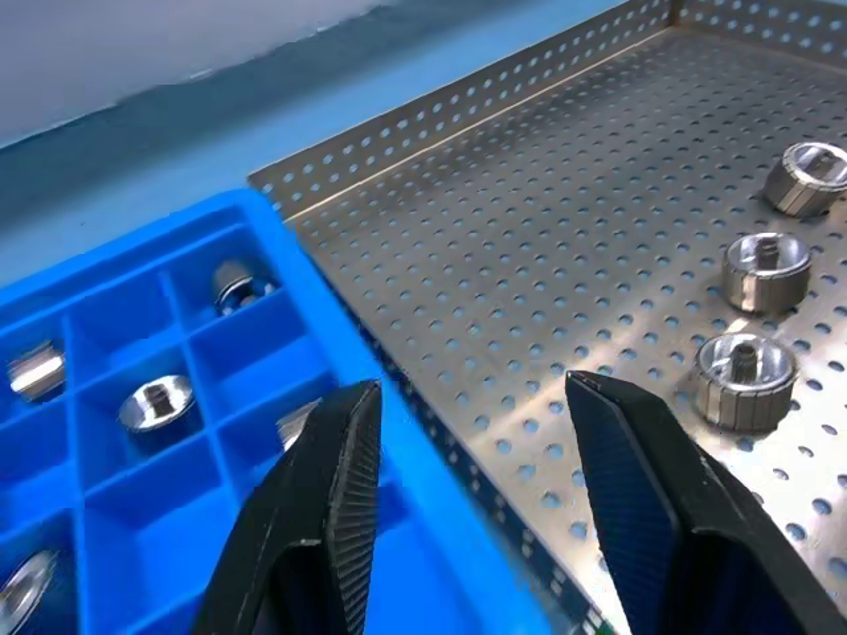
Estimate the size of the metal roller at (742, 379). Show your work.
True size ≈ 4.0 cm
Opposite edges: (732, 428), (752, 335)
Size in the image = sqrt((752 - 732)^2 + (428 - 335)^2) = 95 px
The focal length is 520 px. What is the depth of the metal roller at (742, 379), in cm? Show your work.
Distance = focal length * true size / size in the image = 520 * 4.0 / 95 = 21.9 cm
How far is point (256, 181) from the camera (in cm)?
33.8
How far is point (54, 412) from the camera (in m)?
0.234
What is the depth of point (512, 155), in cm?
37.0
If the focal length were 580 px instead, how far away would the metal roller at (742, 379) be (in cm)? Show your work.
Distance = focal length * true size / size in the image = 580 * 4.0 / 95 = 24.4 cm
